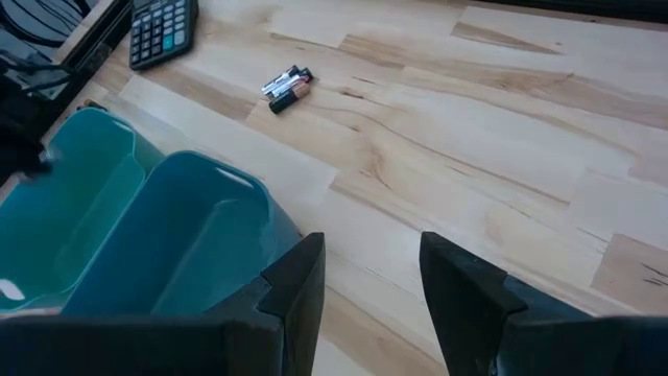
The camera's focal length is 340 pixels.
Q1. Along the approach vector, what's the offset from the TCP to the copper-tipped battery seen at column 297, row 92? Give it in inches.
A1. 12.0 in

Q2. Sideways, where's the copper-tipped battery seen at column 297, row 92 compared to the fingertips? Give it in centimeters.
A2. Left by 5.7 cm

